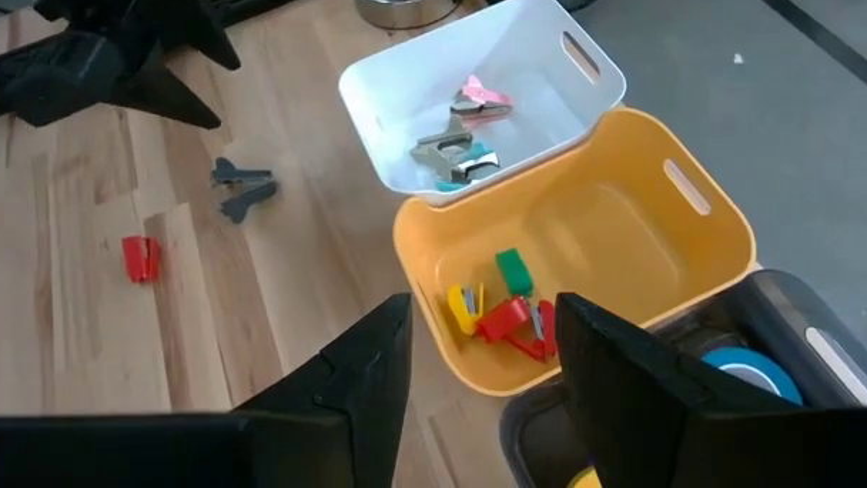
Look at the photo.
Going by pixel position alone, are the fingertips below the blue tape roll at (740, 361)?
no

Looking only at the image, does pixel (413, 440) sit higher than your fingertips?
no

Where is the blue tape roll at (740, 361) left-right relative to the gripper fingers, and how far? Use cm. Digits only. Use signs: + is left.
-16.4

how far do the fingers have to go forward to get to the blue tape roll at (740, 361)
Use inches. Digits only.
5.2

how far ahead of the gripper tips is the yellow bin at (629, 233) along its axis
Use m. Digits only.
0.246

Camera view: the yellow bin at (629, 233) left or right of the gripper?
right

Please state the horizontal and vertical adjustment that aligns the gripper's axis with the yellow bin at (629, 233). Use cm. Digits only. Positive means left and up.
[-13.5, -7.6]

